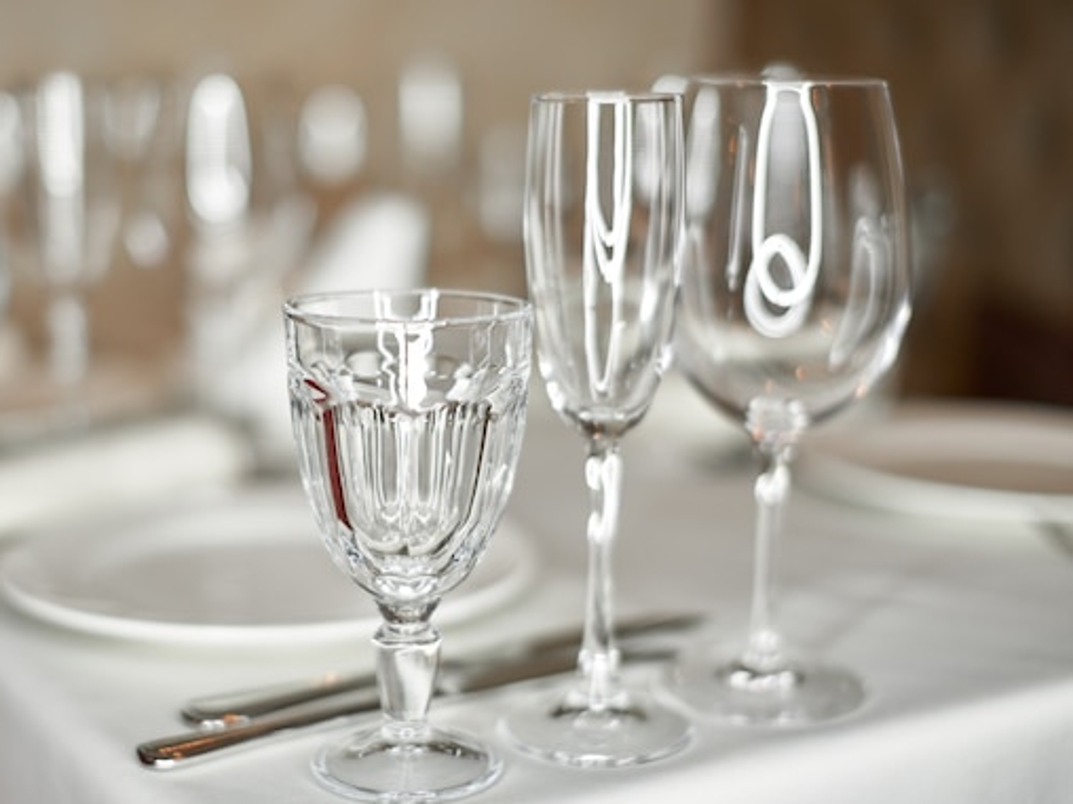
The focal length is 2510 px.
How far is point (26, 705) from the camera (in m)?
0.890
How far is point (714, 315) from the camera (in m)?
0.897
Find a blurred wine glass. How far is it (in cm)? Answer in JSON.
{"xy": [784, 323], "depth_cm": 89.4}
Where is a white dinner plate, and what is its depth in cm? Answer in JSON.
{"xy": [224, 575], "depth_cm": 103.5}
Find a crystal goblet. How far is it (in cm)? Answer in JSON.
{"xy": [408, 496], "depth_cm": 79.6}
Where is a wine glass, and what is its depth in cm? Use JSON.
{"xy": [605, 366], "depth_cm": 84.8}
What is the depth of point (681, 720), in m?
0.859
